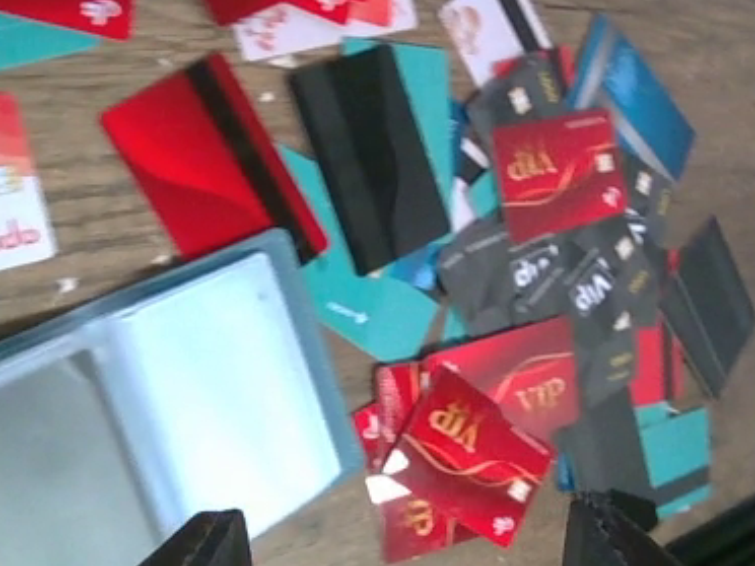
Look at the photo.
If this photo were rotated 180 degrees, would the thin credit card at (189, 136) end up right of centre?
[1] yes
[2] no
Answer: [1]
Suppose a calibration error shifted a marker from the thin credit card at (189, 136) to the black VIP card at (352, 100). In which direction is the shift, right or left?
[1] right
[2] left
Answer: [1]
